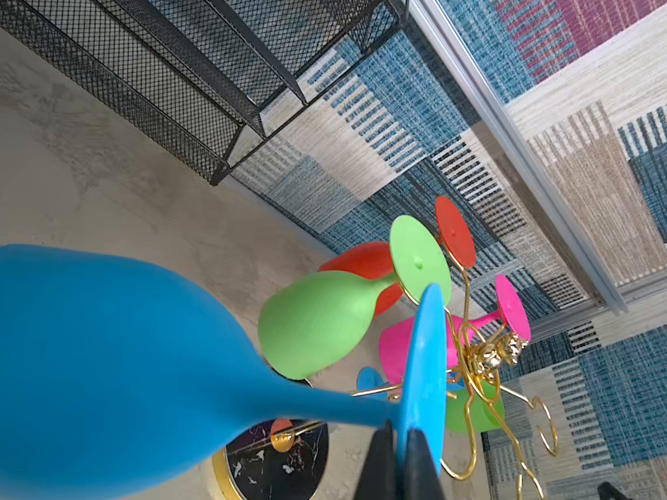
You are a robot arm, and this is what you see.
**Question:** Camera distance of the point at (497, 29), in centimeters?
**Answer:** About 46.3 cm.

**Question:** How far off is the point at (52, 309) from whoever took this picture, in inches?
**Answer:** About 5.4 in.

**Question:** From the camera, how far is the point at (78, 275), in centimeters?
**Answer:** About 15.1 cm.

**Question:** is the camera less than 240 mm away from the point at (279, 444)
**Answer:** No.

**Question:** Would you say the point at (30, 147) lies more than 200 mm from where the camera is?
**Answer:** Yes.

